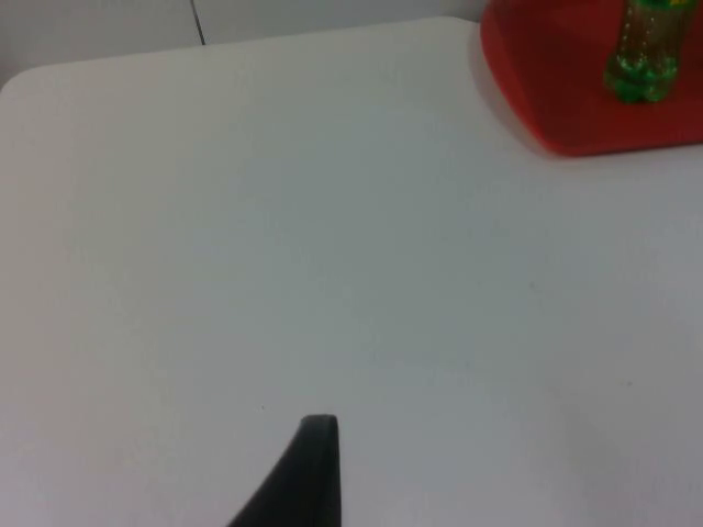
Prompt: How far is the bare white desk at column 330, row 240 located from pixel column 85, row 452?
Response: about 233 mm

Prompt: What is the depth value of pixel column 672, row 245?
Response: about 515 mm

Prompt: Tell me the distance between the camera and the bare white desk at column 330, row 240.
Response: about 540 mm

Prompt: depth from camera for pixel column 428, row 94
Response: about 657 mm

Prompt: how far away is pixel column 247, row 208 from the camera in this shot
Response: about 570 mm

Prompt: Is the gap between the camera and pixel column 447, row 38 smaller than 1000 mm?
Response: yep

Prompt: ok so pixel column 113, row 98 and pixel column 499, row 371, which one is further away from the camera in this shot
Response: pixel column 113, row 98

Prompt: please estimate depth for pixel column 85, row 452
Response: about 434 mm

